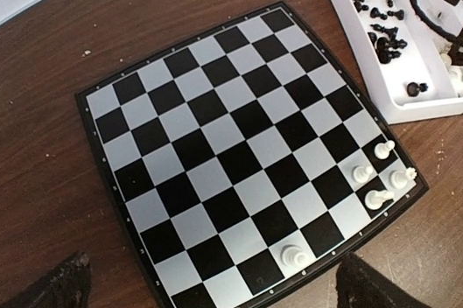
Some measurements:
Q: Determine if the end effector, advanced 5cm along its pointing direction, would still be short of the white pawn seen at (375, 199).
A: yes
Q: Are my finger tips less than 10cm off from the board seen at (230, 138)?
A: no
Q: State the lateral offset of the white pawn seen at (375, 199) with respect to the gripper tips.
A: 15cm right
